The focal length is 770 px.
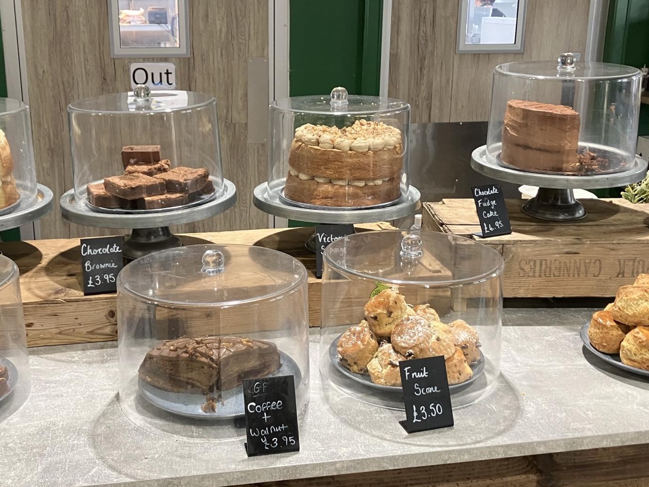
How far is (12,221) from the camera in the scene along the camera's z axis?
155cm

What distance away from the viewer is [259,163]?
12.5ft

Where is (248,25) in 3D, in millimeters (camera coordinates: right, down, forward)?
(-356, -1024, 3585)

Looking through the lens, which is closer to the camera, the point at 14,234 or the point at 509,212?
the point at 509,212

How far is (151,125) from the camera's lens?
1.90m

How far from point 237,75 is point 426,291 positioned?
2.48 meters

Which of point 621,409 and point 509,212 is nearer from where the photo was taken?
point 621,409

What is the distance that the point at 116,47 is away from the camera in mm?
3468

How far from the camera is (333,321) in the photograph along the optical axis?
1481 millimetres

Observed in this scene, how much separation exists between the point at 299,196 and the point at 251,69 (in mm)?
2081

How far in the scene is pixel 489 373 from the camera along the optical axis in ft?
4.78

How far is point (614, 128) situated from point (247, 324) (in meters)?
1.17

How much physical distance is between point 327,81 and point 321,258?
2.24 meters

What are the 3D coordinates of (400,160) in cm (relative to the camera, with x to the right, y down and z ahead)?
(17, -19, 176)

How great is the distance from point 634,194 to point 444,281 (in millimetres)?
844

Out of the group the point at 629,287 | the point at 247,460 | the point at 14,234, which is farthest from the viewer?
the point at 14,234

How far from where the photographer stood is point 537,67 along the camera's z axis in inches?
81.8

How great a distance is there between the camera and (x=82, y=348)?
1.60 metres

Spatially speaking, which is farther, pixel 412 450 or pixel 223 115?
pixel 223 115

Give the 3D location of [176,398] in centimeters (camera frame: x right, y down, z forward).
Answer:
(-25, 26, 131)

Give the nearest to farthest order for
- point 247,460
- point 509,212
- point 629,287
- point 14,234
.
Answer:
point 247,460
point 629,287
point 509,212
point 14,234

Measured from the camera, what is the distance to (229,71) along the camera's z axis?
3.62m

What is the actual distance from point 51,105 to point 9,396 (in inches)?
96.0
